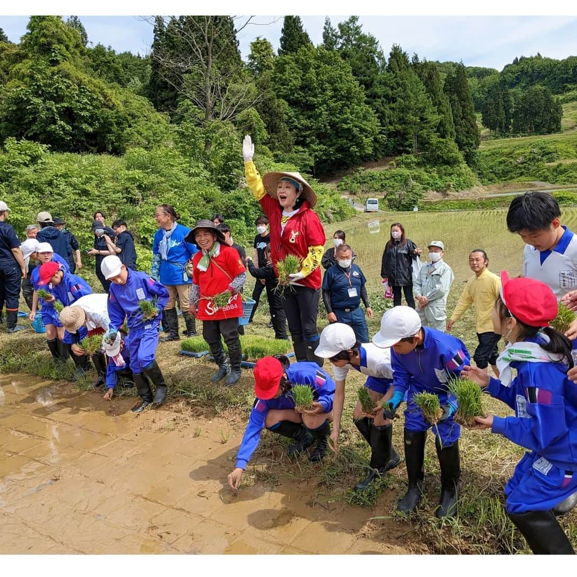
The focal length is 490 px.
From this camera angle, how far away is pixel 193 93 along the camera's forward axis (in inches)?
990

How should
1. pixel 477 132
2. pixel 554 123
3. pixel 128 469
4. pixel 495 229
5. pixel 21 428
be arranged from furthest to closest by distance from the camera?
pixel 554 123, pixel 477 132, pixel 495 229, pixel 21 428, pixel 128 469

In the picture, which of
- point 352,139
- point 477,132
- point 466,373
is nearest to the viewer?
point 466,373

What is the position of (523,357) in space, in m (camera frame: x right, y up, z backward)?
(1.10, -0.32, -2.28)

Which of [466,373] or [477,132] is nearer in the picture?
[466,373]

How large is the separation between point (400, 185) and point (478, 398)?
35.6 m

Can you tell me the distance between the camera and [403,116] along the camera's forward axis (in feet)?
144

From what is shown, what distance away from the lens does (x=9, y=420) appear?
531cm

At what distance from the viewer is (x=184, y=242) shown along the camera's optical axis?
21.9ft

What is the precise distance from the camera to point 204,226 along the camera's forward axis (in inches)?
199

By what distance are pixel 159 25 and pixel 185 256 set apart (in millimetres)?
24235

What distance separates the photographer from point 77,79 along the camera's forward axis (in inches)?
786

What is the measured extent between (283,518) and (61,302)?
410 centimetres

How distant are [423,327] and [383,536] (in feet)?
4.46

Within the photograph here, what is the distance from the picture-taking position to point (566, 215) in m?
22.4

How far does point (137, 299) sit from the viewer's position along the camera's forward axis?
17.1 ft

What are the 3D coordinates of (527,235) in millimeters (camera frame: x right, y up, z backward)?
(1435, 320, -2930)

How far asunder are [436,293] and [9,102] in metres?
19.7

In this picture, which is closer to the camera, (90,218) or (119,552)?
(119,552)

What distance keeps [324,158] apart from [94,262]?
3076cm

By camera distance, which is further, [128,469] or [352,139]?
[352,139]

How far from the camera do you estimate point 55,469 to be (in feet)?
13.9

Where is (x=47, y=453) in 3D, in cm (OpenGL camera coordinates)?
(-226, -154, -456)
